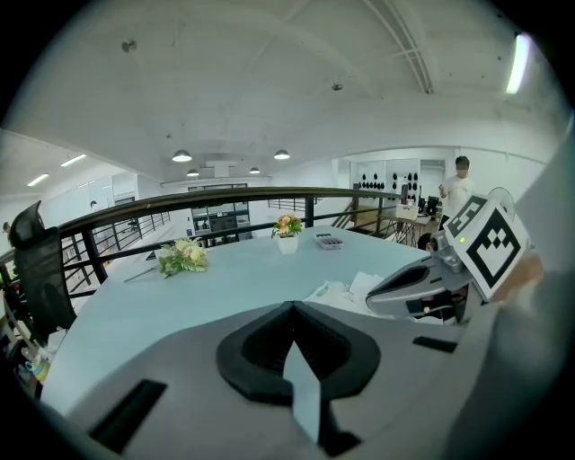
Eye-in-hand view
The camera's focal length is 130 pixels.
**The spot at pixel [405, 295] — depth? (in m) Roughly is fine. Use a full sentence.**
The picture puts the spot at pixel [405, 295] at a depth of 0.1 metres.

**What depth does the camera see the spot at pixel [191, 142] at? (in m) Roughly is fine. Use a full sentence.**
The z-distance from the camera to the spot at pixel [191, 142] is 3.4 metres.

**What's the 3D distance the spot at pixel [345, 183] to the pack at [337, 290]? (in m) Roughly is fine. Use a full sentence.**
The direct distance between the spot at pixel [345, 183] and the pack at [337, 290] works out to 5.6 metres.

